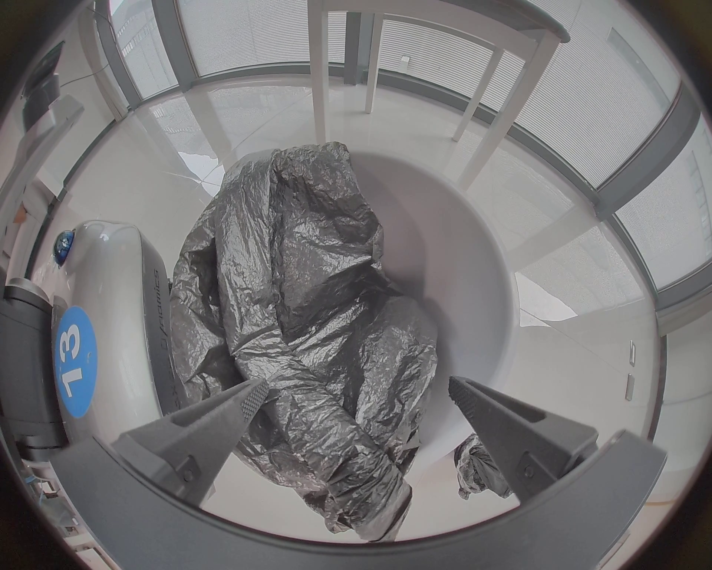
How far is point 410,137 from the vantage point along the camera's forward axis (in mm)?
514

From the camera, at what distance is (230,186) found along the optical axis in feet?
0.36

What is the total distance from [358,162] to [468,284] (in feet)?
0.43

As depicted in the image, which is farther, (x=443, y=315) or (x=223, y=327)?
(x=443, y=315)

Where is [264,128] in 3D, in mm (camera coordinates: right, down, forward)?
(-316, -537, 505)

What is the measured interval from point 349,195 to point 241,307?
0.324 feet

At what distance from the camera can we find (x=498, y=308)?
0.354 ft

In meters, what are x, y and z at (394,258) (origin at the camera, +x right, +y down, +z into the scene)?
(0.047, -0.033, 0.231)

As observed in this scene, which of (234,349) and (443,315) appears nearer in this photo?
(234,349)

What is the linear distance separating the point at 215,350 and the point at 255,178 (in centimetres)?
11.6

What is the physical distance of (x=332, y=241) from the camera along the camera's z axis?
13.7 cm

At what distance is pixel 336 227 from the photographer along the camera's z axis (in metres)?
0.14

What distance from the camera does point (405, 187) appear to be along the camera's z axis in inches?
5.85

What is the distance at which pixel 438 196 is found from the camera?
136mm

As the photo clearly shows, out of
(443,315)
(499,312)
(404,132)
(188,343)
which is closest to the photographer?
(188,343)

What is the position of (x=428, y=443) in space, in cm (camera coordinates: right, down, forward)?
(3.8, 8.3, 8.0)

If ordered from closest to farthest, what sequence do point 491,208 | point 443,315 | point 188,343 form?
point 188,343, point 443,315, point 491,208

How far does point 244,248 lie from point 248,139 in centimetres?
65.5

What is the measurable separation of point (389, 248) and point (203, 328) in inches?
7.80

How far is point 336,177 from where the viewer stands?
12.3 cm

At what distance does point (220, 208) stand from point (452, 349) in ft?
0.65

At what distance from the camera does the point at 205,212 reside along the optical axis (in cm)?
10.8

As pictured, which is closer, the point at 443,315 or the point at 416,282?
the point at 443,315
